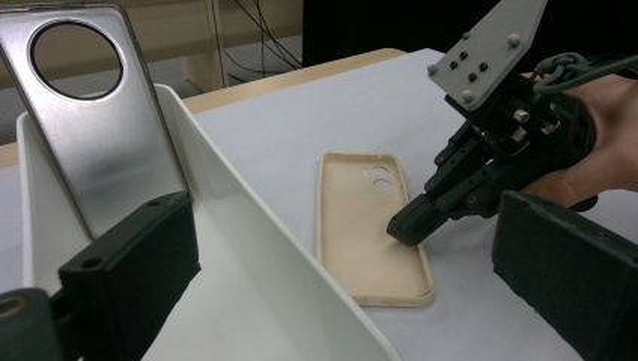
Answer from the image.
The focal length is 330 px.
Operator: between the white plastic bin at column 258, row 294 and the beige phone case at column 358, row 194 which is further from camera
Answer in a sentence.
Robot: The farther one is the beige phone case.
